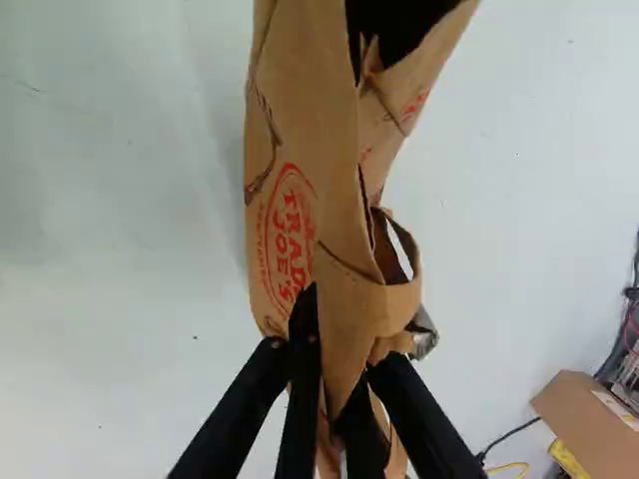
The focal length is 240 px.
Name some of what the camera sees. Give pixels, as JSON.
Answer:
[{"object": "brown paper bag", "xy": [334, 191]}]

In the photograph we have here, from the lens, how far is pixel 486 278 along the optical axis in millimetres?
570

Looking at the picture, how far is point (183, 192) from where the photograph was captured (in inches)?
15.03

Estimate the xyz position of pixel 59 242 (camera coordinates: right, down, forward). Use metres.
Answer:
(-0.446, -0.010, 0.383)

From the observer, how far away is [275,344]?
0.131 metres

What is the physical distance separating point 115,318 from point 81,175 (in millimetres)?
278

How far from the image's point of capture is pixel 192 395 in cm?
58.5

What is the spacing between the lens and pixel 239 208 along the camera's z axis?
40.7cm

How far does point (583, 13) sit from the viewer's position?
0.352 m

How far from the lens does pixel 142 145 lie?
345 millimetres

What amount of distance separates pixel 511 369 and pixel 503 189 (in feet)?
2.119

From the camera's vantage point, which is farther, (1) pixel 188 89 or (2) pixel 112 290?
(2) pixel 112 290

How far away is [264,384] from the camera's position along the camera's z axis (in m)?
0.107

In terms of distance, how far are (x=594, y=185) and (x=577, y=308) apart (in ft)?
1.311

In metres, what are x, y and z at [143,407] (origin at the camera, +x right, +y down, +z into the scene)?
(-0.458, 0.394, 0.578)

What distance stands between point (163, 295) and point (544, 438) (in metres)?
1.736

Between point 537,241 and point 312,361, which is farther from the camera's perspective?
point 537,241

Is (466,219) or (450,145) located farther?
(466,219)
